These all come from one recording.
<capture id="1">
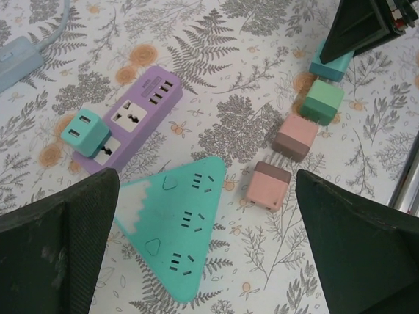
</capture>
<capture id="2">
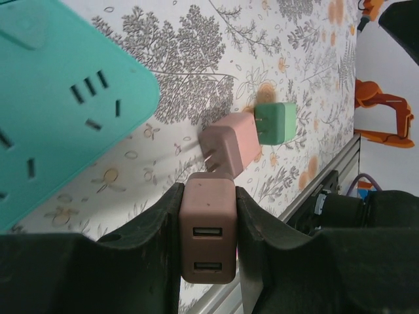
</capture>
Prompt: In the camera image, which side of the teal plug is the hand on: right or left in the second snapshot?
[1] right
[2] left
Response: [2]

